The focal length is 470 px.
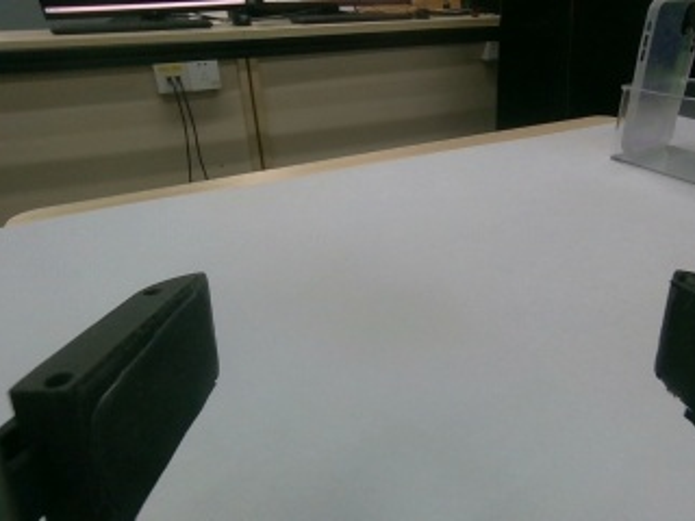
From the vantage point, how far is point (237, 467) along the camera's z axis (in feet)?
0.603

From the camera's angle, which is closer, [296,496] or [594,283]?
[296,496]

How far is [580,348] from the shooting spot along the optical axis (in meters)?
0.227

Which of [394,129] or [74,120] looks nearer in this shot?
[74,120]

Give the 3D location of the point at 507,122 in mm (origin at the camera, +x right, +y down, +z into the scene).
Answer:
(510, -440, 1458)

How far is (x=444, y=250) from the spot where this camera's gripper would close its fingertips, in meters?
0.214

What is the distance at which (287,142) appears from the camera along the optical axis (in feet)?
5.197

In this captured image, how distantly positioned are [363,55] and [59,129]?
91.3cm

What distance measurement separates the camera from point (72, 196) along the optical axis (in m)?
1.352

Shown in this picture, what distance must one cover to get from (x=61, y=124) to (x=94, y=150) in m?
0.094

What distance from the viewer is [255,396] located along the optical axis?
21.5 centimetres

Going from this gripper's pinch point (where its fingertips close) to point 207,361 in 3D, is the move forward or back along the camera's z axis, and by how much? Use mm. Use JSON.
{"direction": "back", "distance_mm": 22}

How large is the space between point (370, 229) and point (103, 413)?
0.299 m

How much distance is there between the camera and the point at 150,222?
1.234 feet

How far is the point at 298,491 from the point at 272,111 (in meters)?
1.469

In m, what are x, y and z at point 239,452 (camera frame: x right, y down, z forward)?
(-0.042, 0.076, 0.190)

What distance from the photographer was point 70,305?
11.31 inches

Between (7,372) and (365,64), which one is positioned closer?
(7,372)

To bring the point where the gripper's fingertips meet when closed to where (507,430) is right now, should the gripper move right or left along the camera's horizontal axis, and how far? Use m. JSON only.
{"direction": "right", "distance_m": 0.045}

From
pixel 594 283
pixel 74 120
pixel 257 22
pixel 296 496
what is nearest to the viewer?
pixel 296 496

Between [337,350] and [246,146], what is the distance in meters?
1.382

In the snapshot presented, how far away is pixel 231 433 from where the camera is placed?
19.9 centimetres

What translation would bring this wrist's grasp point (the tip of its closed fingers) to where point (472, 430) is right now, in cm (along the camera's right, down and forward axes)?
(3.1, 6.4, 7.9)

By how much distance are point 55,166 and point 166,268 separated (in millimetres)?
1205

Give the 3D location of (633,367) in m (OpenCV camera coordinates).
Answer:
(0.136, 0.051, 0.212)

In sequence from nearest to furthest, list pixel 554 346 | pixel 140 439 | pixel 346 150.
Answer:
pixel 140 439, pixel 554 346, pixel 346 150

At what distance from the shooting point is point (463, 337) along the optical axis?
0.241 metres
